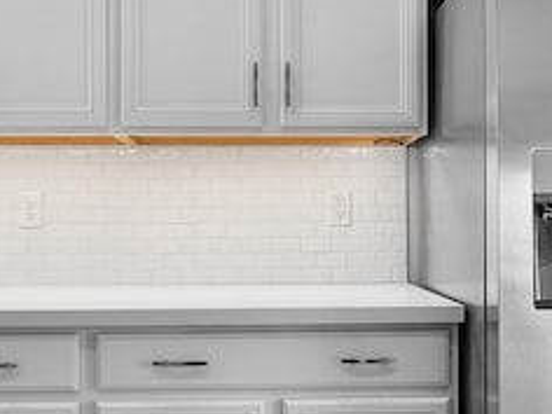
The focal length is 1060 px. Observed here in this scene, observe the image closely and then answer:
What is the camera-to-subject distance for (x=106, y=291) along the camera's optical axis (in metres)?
3.09

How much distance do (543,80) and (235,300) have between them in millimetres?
956

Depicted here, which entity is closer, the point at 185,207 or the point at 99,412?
the point at 99,412

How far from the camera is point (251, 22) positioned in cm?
297

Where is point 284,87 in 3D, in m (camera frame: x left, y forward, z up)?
(-0.02, 2.97, 0.33)

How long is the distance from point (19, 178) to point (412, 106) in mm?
1231

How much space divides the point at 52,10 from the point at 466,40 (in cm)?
115

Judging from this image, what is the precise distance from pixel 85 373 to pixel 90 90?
816 millimetres

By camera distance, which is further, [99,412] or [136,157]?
[136,157]

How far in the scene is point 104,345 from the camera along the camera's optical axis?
8.43 feet

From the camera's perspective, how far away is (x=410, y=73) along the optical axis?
2988mm

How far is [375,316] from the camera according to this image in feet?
8.39

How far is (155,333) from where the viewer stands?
2.58 metres

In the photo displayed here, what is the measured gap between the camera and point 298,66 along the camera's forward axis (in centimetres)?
298

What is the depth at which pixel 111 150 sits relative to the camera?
10.8 ft

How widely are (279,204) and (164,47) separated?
65 cm

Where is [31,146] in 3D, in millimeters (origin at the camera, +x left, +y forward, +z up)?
(750, 3263, 186)

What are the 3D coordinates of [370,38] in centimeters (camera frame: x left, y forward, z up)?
(-27, 299, 47)

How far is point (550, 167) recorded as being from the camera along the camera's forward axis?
2.25 meters

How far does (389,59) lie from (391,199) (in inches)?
21.0

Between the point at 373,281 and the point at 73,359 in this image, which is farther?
the point at 373,281
